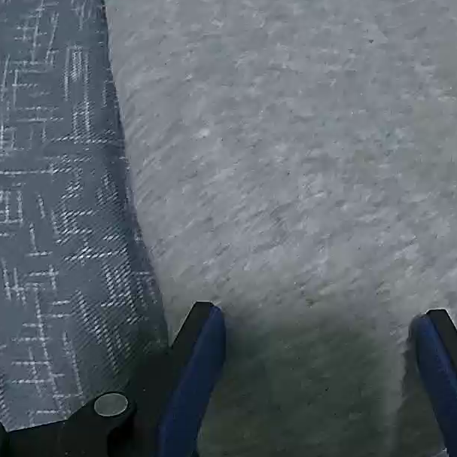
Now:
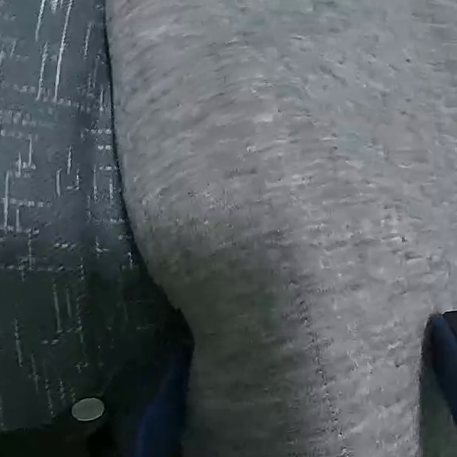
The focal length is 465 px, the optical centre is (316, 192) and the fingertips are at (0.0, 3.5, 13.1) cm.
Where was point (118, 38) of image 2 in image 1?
[119, 92]
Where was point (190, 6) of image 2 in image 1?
[158, 53]
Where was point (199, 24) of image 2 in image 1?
[164, 66]
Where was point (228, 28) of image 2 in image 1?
[190, 60]
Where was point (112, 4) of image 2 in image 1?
[112, 65]
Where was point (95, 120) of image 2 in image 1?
[121, 149]
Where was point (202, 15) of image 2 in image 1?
[166, 57]
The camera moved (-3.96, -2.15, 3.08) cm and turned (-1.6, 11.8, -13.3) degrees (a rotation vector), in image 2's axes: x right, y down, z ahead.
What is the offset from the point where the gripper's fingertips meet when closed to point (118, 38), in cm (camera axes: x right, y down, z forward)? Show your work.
Match in image 1: (119, 92)
Lens distortion: large, but it mostly cancels out here
Corrected for the turn = (119, 92) rotated by (1.6, -11.8, 13.3) degrees = (27, 6)
Parallax in x = 27 - 118 = -91 px
Pixels from centre = 27 - 316 = -289 px
Depth = (focal length × move right - pixels from centre × move ahead) / parallax = (465 × (-3.96) - (-289) × 3.08) / (-91) = (-1841.4 - (-890.12)) / (-91) = -951.28 / (-91) = 10.5 cm
Right of the camera ≈ -5.0 cm
Down from the camera ≈ -3.9 cm
From the fingertips = (right, down, depth) - fingertips = (-5.0, -3.9, 10.5) - (0.0, 3.5, 13.1) = (-5.0, -7.4, -2.6) cm
Between the fingers? no
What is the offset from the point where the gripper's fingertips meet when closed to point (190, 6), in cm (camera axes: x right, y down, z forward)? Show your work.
Match in image 1: (158, 53)
Lens distortion: large, but it mostly cancels out here
Corrected for the turn = (158, 53) rotated by (1.6, -11.8, 13.3) degrees = (83, -23)
Parallax in x = 83 - 190 = -107 px
Pixels from centre = 83 - 316 = -233 px
Depth = (focal length × move right - pixels from centre × move ahead) / parallax = (465 × (-3.96) - (-233) × 3.08) / (-107) = (-1841.4 - (-717.64)) / (-107) = -1123.76 / (-107) = 10.5 cm
Right of the camera ≈ -3.1 cm
Down from the camera ≈ -4.6 cm
From the fingertips = (right, down, depth) - fingertips = (-3.1, -4.6, 10.5) - (0.0, 3.5, 13.1) = (-3.1, -8.1, -2.6) cm
Between the fingers? no
